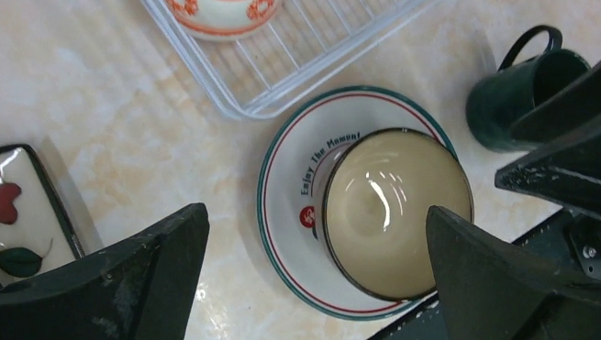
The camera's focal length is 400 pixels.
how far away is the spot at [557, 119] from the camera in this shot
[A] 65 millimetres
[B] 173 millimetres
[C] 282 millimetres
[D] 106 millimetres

C

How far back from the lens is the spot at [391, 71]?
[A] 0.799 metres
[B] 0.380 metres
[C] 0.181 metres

B

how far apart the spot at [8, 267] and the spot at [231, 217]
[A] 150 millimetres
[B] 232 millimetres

A

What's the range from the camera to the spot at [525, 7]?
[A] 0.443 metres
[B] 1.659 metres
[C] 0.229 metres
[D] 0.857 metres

A

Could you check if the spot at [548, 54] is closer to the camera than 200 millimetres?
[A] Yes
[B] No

B

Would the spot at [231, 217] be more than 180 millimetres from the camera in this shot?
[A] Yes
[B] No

A

